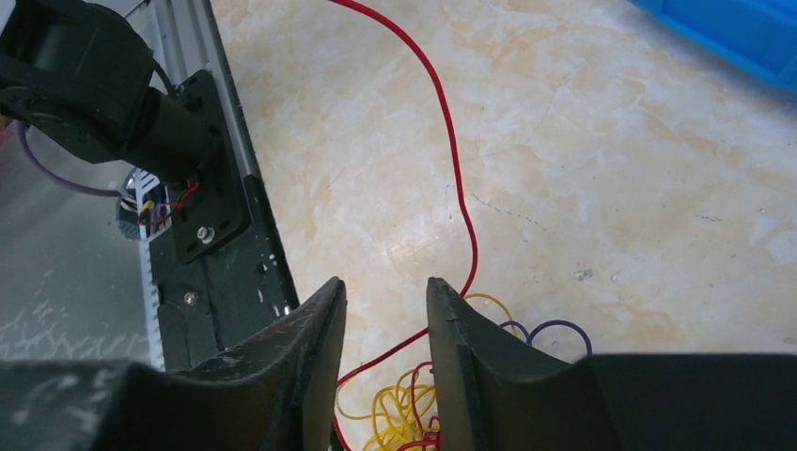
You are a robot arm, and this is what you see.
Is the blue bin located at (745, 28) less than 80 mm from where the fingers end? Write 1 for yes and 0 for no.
0
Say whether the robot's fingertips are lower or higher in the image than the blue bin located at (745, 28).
lower
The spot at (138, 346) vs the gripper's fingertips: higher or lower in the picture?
lower
